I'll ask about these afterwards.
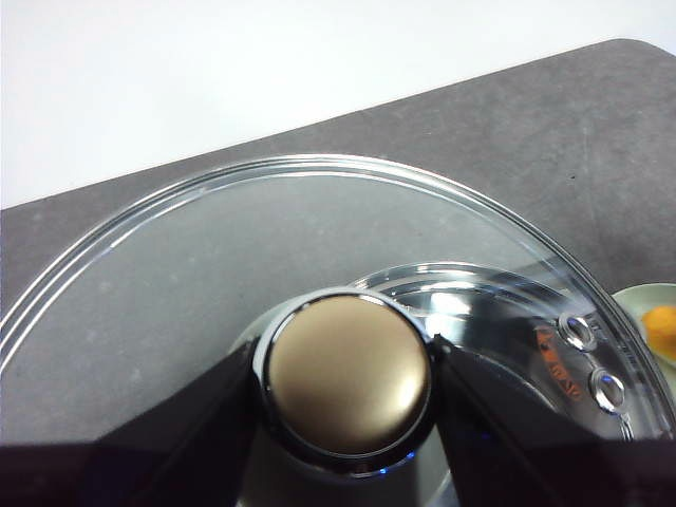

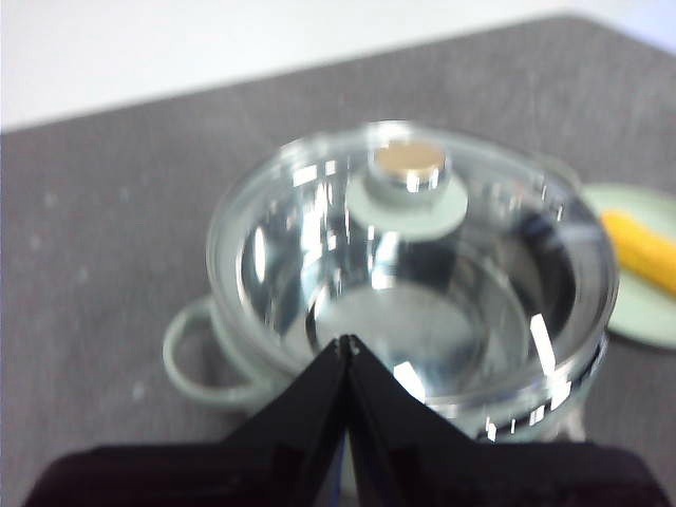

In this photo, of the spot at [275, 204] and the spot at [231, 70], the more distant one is the spot at [231, 70].
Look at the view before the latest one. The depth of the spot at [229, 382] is 0.10 metres.
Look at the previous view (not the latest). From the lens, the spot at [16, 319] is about 0.16 metres away.
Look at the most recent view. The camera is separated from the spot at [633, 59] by 0.78 metres.
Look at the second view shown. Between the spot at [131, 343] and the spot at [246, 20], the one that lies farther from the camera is the spot at [246, 20].
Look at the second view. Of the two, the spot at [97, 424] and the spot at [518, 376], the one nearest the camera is the spot at [518, 376].
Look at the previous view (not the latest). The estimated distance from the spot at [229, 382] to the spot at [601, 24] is 1.03 metres.
